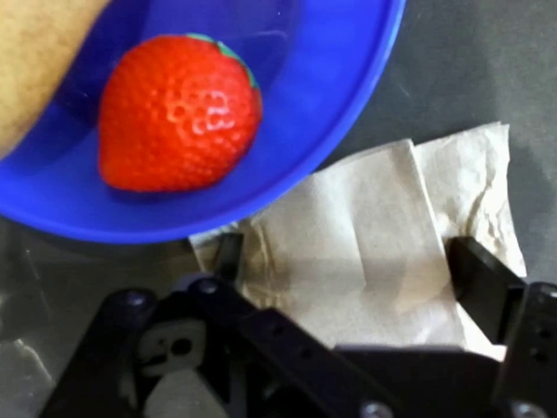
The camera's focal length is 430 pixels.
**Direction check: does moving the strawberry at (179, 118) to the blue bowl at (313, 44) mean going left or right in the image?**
right

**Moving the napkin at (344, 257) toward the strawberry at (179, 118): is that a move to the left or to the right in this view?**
left

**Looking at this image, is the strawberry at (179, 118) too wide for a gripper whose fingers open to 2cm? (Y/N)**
Y

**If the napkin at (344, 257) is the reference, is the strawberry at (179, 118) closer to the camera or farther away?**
closer

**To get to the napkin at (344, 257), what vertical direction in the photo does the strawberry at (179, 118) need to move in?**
down

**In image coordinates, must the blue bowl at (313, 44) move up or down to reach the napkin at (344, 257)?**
down

